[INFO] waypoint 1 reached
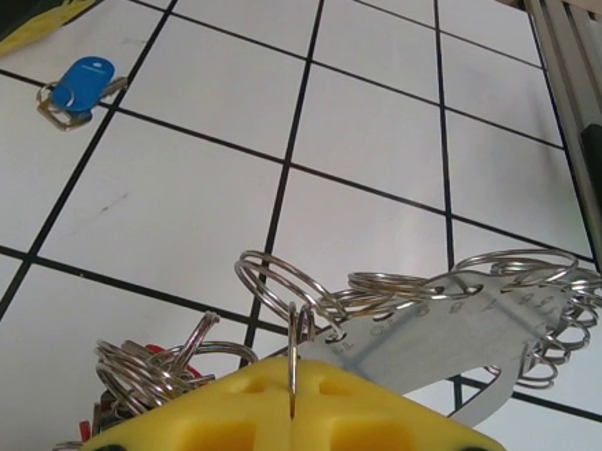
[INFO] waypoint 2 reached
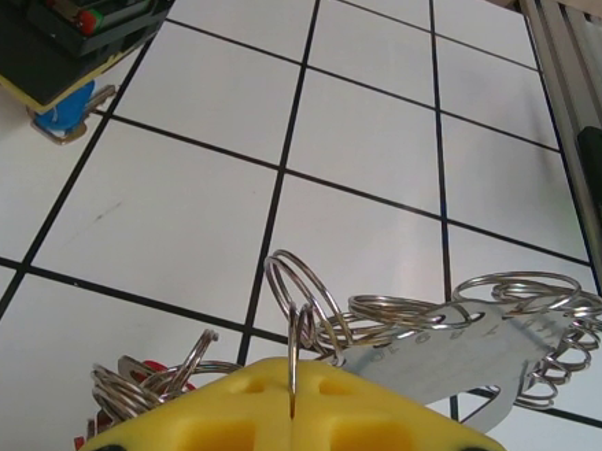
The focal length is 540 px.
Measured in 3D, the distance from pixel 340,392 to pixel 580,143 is 0.40 m.
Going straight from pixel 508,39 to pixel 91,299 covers 0.42 m.
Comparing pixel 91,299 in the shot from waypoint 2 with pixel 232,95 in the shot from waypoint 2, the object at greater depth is pixel 232,95 in the shot from waypoint 2.
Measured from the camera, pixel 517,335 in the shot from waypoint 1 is 0.12 m away.
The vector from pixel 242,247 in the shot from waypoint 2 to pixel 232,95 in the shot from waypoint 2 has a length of 0.11 m.
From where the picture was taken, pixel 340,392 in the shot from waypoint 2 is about 0.08 m away.
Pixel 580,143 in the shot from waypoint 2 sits 0.41 m from the camera.
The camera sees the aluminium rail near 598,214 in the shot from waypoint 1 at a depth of 0.37 m.
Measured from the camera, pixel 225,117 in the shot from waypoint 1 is 0.31 m away.
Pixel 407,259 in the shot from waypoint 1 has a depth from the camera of 0.29 m.
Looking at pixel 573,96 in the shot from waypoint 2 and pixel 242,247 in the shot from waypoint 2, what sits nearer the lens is pixel 242,247 in the shot from waypoint 2.
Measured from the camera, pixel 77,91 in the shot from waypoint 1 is 0.28 m away.
